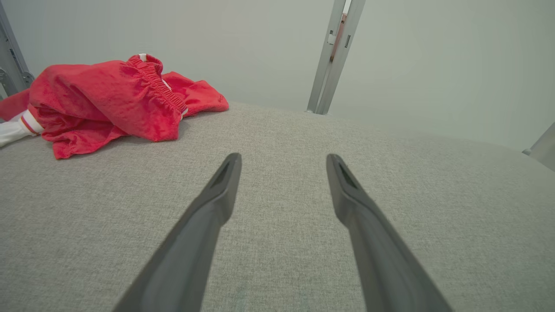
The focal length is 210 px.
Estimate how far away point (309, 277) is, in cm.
17.5
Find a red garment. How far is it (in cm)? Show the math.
Position in the image: (99, 102)
Endpoints: (105, 62), (118, 136)
Size in pixels = √((118 − 105)² + (136 − 62)²) = 75 px
True size ≈ 8.7 cm
Depth = focal length × true size / size in pixels = 210 × 8.7 / 75 = 24.4 cm
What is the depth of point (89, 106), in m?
0.235
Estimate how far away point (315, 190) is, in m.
0.249
